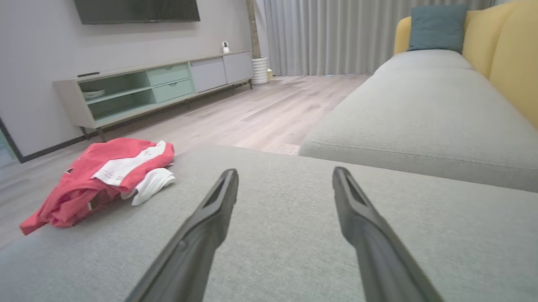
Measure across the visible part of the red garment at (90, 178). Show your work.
True size: about 8.8 cm
Edges: (78, 158), (107, 204)
Apparent size = sqrt((107 - 78)^2 + (204 - 158)^2) = 54 px
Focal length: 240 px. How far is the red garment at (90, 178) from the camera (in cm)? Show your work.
Depth = focal length * true size / apparent size = 240 * 8.8 / 54 = 39.1 cm
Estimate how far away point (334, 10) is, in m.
3.241
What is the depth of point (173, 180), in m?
0.399
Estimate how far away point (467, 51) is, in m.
1.771
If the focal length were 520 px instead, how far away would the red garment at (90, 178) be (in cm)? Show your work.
Depth = focal length * true size / apparent size = 520 * 8.8 / 54 = 84.7 cm
